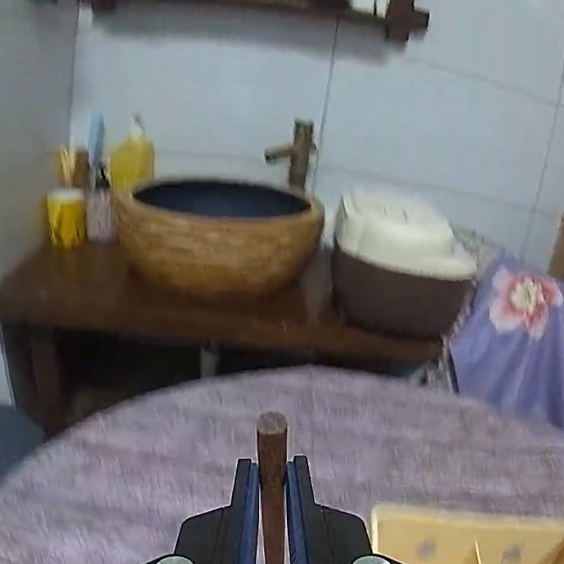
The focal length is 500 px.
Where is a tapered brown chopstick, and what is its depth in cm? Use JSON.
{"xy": [273, 491], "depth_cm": 13.0}
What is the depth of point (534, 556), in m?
0.269
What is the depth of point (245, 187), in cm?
103.6
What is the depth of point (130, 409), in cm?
55.0
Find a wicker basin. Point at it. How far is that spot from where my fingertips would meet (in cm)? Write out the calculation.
Where the fingertips would meet: at (271, 475), depth ≈ 13.1 cm
Wicker basin: at (200, 237), depth ≈ 74.9 cm
Forward = object depth - fingertip depth = 74.9 - 13.1 = 61.8 cm
Right of the fingertips ≈ -11.0 cm
Down from the fingertips ≈ -19.9 cm
Straight-line distance = sqrt(forward^2 + right^2 + down^2) = sqrt(61.8^2 + (-11.0)^2 + (-19.9)^2) = 65.9 cm
